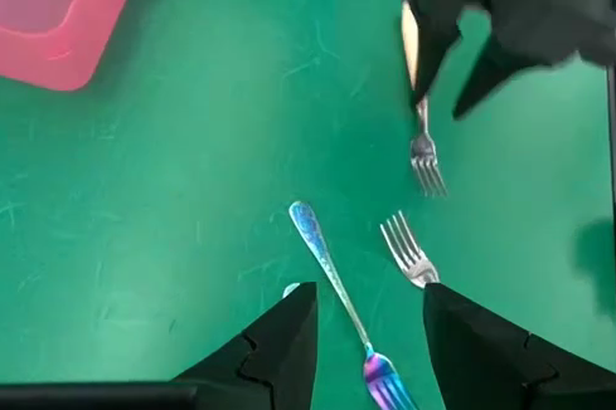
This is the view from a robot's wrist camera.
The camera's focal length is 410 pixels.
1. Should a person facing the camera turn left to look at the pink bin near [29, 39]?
no
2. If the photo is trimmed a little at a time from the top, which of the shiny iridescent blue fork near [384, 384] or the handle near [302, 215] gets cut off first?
the handle
